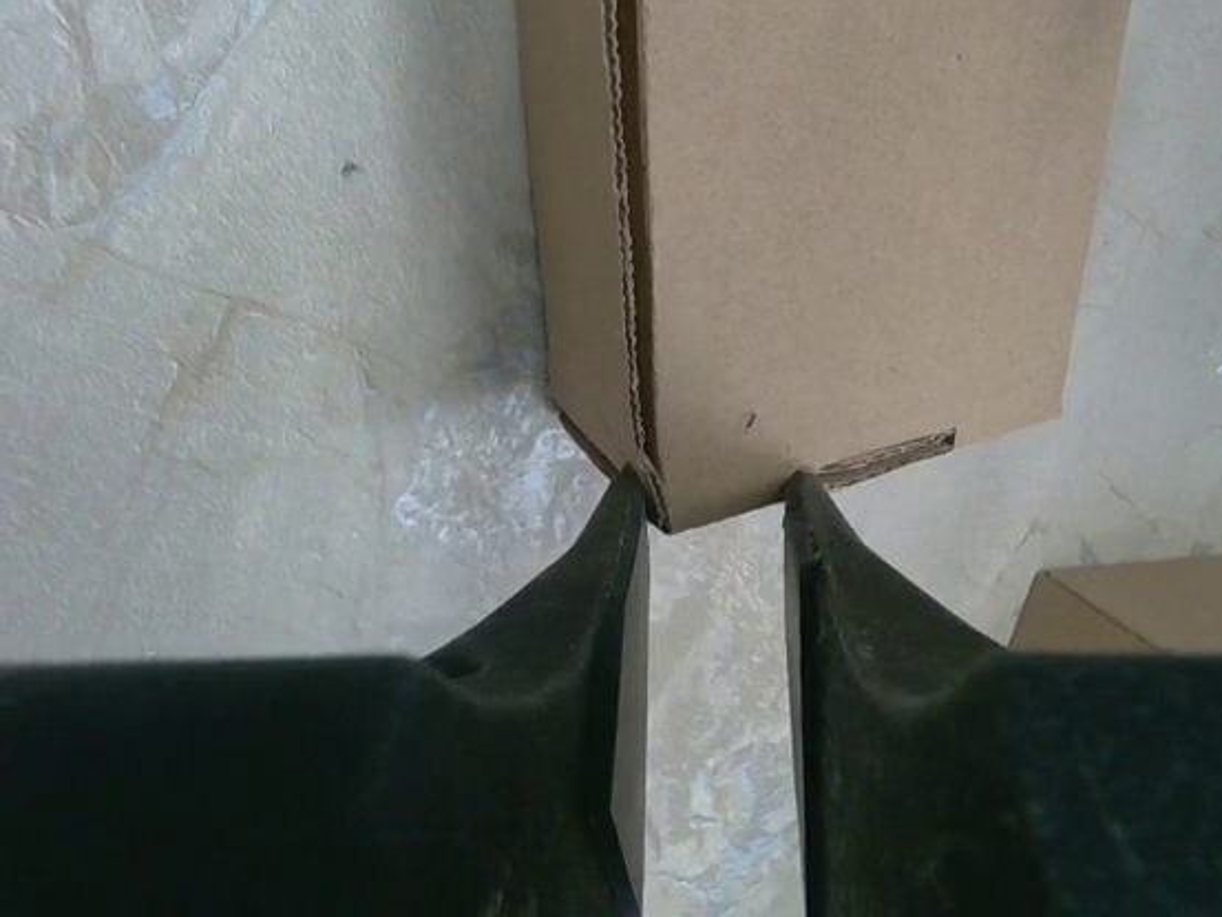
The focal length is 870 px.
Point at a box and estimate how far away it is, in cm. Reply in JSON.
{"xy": [818, 78], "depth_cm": 12.1}
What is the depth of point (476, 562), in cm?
18.1
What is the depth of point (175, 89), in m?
0.127
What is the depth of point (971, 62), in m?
0.134
